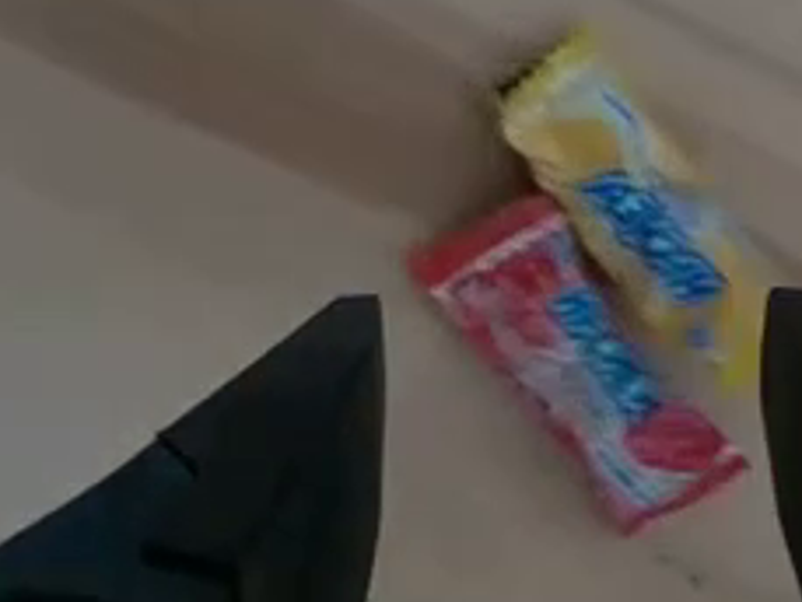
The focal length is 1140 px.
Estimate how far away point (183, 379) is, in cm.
17.7
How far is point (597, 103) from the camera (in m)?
0.179
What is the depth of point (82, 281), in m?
0.172
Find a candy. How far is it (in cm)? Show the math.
Position in the image: (499, 271)
Edge pixels: (472, 225), (681, 506)
Span in pixels = √((681 − 472)² + (506 − 225)²) = 350 px
True span ≈ 5.9 cm
Depth = focal length × true span ÷ span in pixels = 1140 × 5.9 ÷ 350 = 19.2 cm
